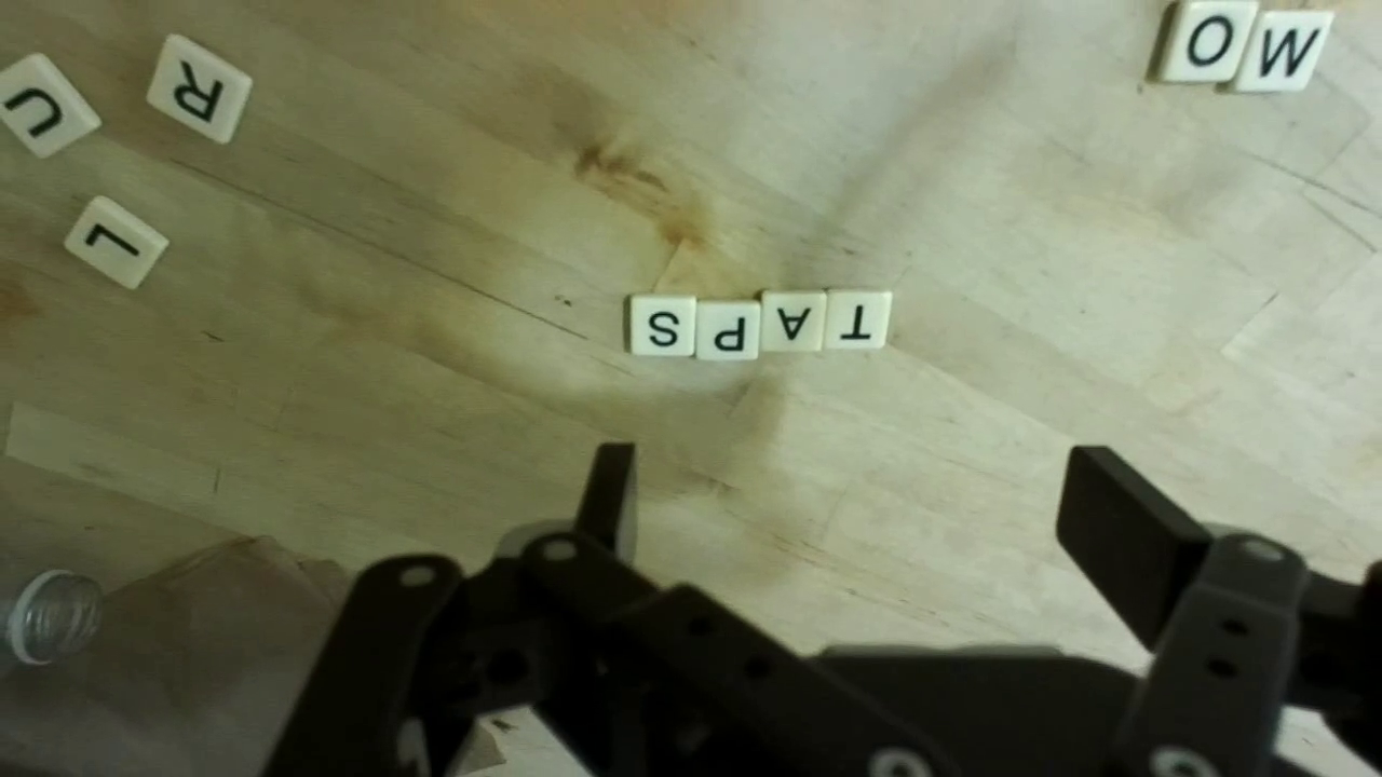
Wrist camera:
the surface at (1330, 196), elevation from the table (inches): 0.0
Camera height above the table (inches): 8.2
